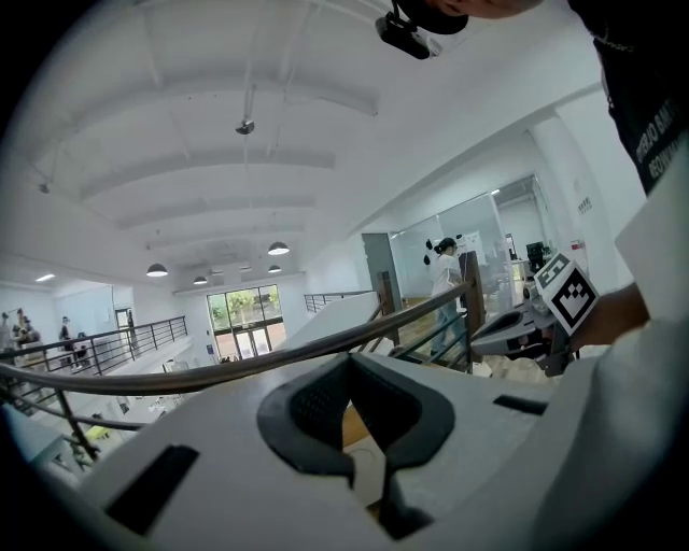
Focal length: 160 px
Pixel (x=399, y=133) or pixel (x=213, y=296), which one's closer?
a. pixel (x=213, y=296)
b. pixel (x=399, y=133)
b
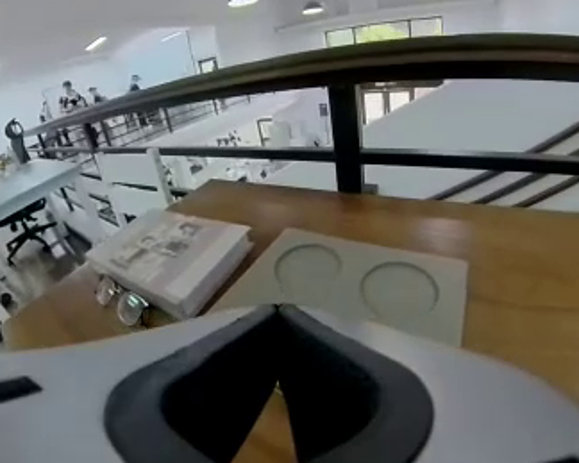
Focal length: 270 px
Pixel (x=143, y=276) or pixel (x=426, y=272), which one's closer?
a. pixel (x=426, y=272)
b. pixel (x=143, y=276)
a
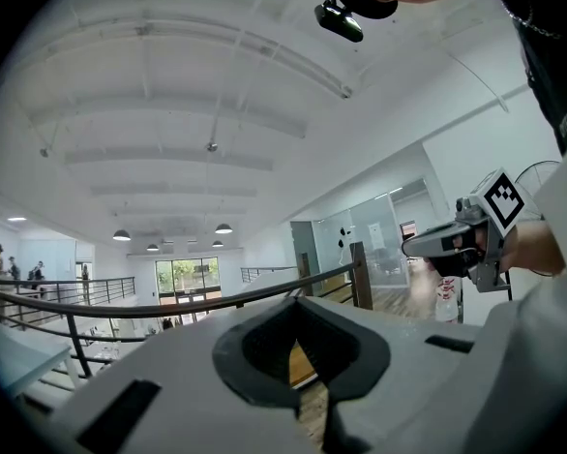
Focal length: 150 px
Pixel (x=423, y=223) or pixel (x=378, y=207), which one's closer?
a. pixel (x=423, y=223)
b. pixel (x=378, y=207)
b
